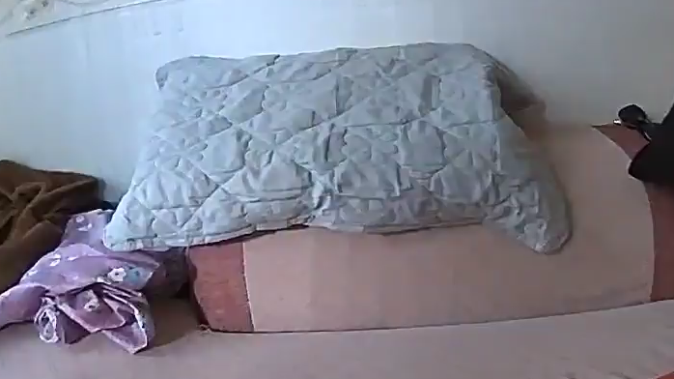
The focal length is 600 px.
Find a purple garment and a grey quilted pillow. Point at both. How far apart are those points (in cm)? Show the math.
Purple garment: at (86, 287), depth ≈ 83.0 cm
Grey quilted pillow: at (392, 138), depth ≈ 79.2 cm
Gap across the image ≈ 48.1 cm
Depth gap = 83.0 − 79.2 = 3.8 cm
Total distance = √(gap across the image² + depth gap²) = √(48.1² + 3.8²) = 48.2 cm
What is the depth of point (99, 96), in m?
1.120
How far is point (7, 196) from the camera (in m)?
1.125
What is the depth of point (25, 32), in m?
1.087
